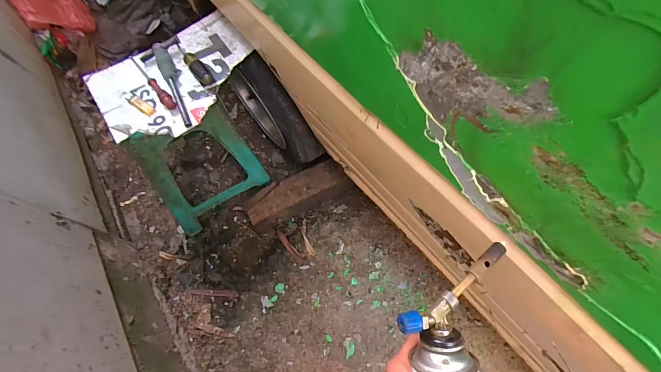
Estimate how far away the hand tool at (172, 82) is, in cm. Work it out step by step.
Edge pixels: (155, 44), (192, 126)
Real size across the line of sight: about 21.0 cm
Size in the image = sqrt((192 - 155)^2 + (126 - 44)^2) = 90 px
Focal length: about 340 px
Distance = focal length * real size / size in the image = 340 * 21.0 / 90 = 79.3 cm
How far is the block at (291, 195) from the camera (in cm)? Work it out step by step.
Edge pixels: (248, 217), (343, 170)
Real size across the line of sight: about 35.6 cm
Size in the image = sqrt((343 - 248)^2 + (217 - 170)^2) = 106 px
Distance = focal length * real size / size in the image = 340 * 35.6 / 106 = 114.2 cm
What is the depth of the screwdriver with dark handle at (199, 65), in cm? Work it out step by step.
Edge pixels: (179, 44), (209, 86)
Real size across the line of sight: about 12.3 cm
Size in the image = sqrt((209 - 179)^2 + (86 - 44)^2) = 52 px
Distance = focal length * real size / size in the image = 340 * 12.3 / 52 = 80.4 cm
